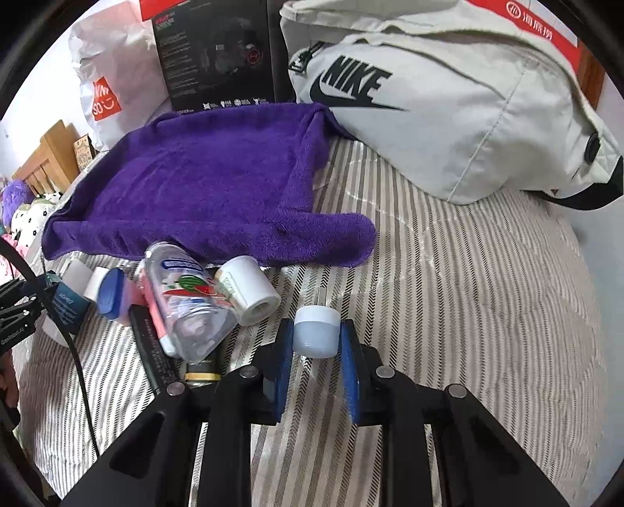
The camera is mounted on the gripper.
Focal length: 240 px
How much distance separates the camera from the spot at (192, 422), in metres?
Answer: 0.054 metres.
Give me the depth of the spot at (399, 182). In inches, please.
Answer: 8.4 inches.
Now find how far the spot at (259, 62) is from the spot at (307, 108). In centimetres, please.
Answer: 13.9 centimetres.
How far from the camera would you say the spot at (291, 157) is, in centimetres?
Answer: 22.4 centimetres.
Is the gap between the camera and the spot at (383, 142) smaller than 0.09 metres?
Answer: No.
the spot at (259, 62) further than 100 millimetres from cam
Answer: Yes.
